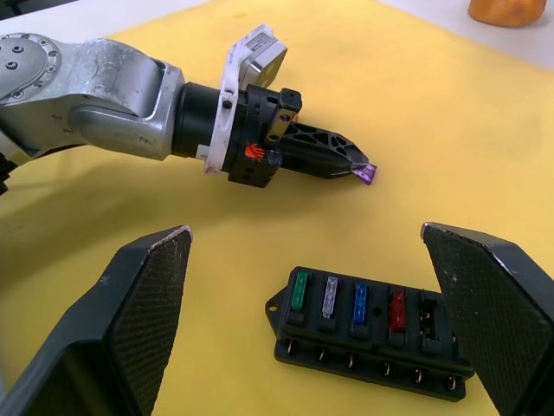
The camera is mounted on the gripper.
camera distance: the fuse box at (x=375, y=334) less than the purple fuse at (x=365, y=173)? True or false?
True.
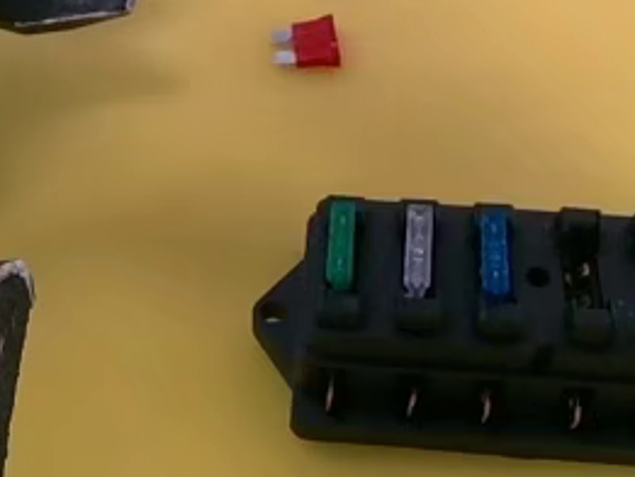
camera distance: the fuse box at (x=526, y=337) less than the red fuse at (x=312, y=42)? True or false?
True.
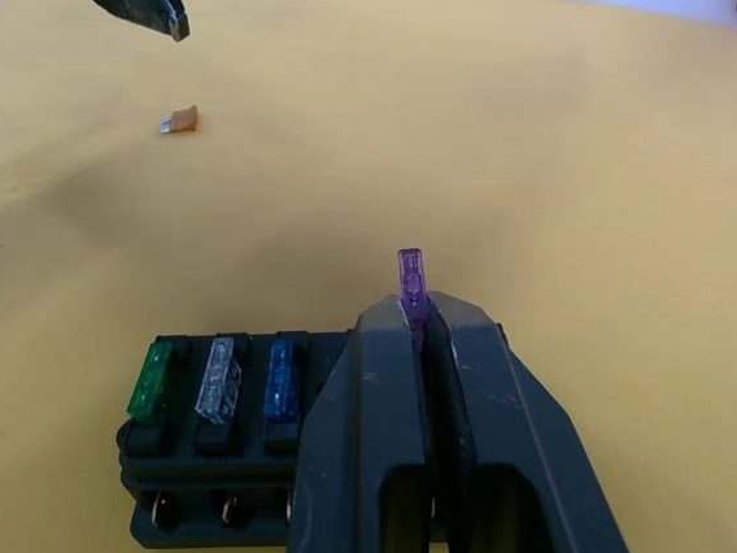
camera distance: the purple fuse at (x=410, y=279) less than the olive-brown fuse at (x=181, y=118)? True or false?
True.
